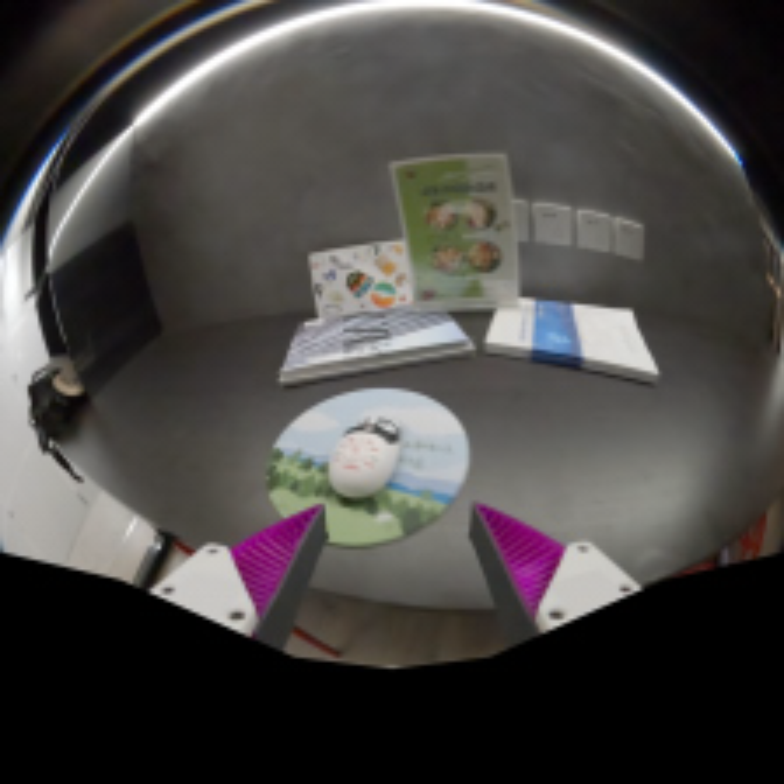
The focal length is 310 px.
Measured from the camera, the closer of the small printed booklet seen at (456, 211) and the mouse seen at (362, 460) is the mouse.
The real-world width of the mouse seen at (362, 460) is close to 6.0 cm.
